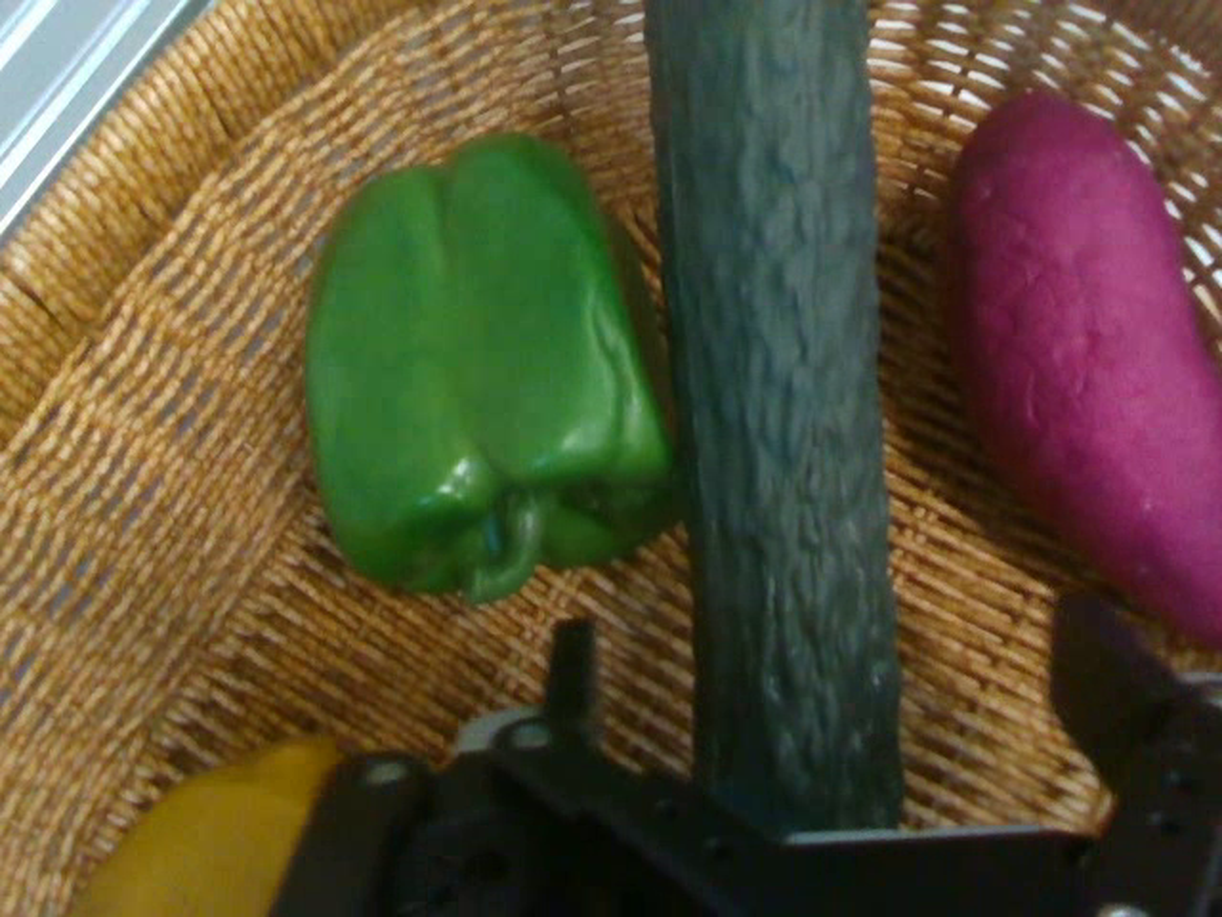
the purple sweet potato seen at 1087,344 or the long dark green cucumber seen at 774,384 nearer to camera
long dark green cucumber
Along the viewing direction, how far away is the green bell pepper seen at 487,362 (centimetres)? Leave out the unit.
20.0
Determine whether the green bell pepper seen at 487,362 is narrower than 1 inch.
nope
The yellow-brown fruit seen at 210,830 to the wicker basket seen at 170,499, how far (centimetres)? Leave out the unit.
7.8
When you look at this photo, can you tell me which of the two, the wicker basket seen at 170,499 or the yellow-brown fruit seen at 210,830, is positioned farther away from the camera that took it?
wicker basket
